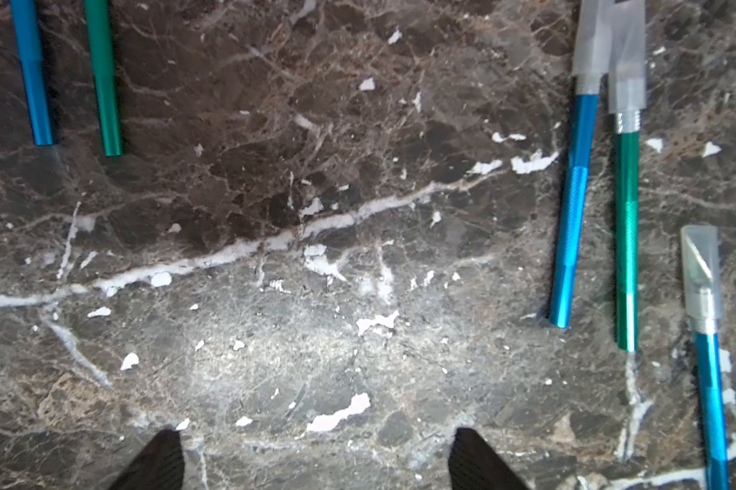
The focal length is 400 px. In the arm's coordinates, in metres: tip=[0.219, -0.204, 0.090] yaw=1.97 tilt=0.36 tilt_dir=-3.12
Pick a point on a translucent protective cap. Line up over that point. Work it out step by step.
Translucent protective cap: pixel (593, 34)
Spot straight below the gripper: (288, 323)
Error right in the image ≈ 0.121 m
Error up in the image ≈ 0.111 m
Image right, in the arm's axes = (cos(yaw), sin(yaw)) = (cos(1.97), sin(1.97)) = (-0.389, 0.921)
Image up, in the arm's axes = (-sin(yaw), cos(yaw)) = (-0.921, -0.389)
Move = error right × image right + error up × image up = 0.121 × (-0.389, 0.921) + 0.111 × (-0.921, -0.389) = (-0.149, 0.068) m
Goal = tip + move = (0.219, -0.204) + (-0.149, 0.068) = (0.070, -0.136) m
Distance to move = √((-0.149)² + 0.068²) = 0.164 m
Already lined up (within 0.02 m)? 0.164 ≥ 0.02, so no
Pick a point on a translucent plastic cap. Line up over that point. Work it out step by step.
Translucent plastic cap: pixel (700, 236)
Spot straight below the gripper: (288, 323)
Error right in the image ≈ 0.183 m
Error up in the image ≈ 0.033 m
Image right, in the arm's axes = (cos(yaw), sin(yaw)) = (cos(1.97), sin(1.97)) = (-0.389, 0.921)
Image up, in the arm's axes = (-sin(yaw), cos(yaw)) = (-0.921, -0.389)
Move = error right × image right + error up × image up = 0.183 × (-0.389, 0.921) + 0.033 × (-0.921, -0.389) = (-0.102, 0.156) m
Goal = tip + move = (0.219, -0.204) + (-0.102, 0.156) = (0.117, -0.048) m
Distance to move = √((-0.102)² + 0.156²) = 0.186 m
Already lined up (within 0.02 m)? 0.186 ≥ 0.02, so no
